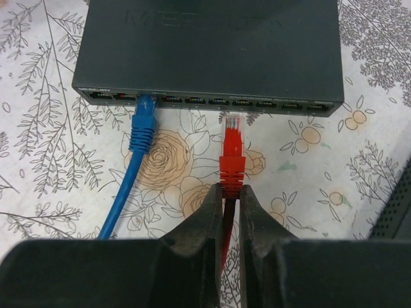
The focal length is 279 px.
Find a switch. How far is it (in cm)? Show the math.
Location: (214, 45)
Opposite edges: (77, 58), (341, 58)
Size in the image = 341 - 77 = 264 px
Physical size: about 15.8 cm
Depth = focal length * physical size / size in the image = 279 * 15.8 / 264 = 16.7 cm
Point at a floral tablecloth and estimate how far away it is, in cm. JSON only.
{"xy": [22, 148], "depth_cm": 17.2}
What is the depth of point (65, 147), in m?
0.173
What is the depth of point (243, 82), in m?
0.162
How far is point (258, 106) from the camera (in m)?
0.176
